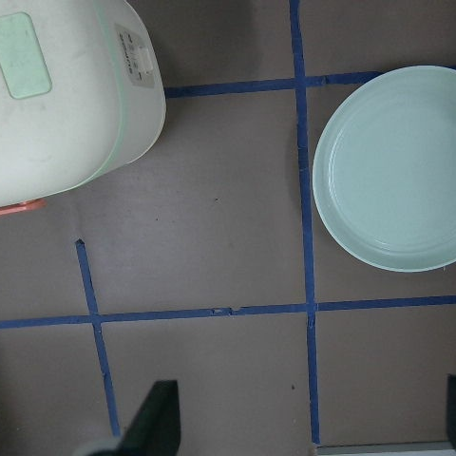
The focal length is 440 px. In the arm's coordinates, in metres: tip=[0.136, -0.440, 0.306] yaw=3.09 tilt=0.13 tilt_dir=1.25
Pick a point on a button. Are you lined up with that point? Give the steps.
Button: at (18, 41)
Going straight down, the gripper lands at: (300, 219)
Error right in the picture ≈ -0.160 m
Error up in the picture ≈ 0.144 m
Picture right, in the arm's axes = (cos(yaw), sin(yaw)) = (cos(3.09), sin(3.09)) = (-0.999, 0.052)
Picture up, in the arm's axes = (-sin(yaw), cos(yaw)) = (-0.052, -0.999)
Move = error right × picture right + error up × picture up = -0.160 × (-0.999, 0.052) + 0.144 × (-0.052, -0.999) = (0.152, -0.152) m
New position = tip + move = (0.136, -0.440) + (0.152, -0.152) = (0.288, -0.592) m
Length of the move = √(0.152² + (-0.152)²) = 0.215 m
Lined up (within 0.02 m)? 0.215 ≥ 0.02, so no
